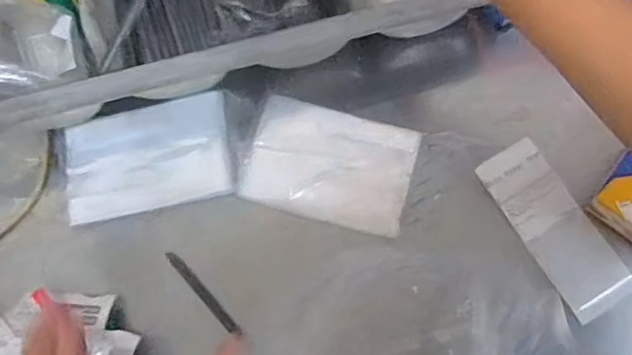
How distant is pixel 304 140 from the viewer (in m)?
0.534

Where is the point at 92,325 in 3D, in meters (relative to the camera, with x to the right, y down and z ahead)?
(-0.188, 0.127, 0.514)

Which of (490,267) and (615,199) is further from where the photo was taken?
(490,267)

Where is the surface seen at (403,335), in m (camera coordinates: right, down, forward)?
(0.077, 0.138, 0.484)

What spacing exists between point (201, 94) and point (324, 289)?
22.3 centimetres

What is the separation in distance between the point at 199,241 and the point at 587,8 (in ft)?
1.276

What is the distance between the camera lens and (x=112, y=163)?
566 mm

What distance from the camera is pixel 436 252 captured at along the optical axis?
0.508 metres

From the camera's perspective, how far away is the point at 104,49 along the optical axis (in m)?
0.542

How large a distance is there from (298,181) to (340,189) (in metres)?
0.040

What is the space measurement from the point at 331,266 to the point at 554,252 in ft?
0.668

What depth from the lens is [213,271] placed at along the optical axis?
532 mm

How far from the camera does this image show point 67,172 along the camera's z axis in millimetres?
565

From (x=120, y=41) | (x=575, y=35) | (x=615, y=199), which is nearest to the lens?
(x=575, y=35)

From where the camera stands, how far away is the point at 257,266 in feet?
1.695

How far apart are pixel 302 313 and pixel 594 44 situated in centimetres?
32.2

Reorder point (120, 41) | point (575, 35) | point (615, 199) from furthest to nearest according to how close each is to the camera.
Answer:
point (120, 41)
point (615, 199)
point (575, 35)

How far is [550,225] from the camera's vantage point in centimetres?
49.5

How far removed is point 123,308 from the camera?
0.546 meters

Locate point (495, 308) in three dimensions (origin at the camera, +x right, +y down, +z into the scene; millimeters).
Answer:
(163, 119, 493)

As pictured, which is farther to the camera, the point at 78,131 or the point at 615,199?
the point at 78,131

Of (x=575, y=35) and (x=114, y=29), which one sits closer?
(x=575, y=35)

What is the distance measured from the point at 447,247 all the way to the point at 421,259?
2.7cm
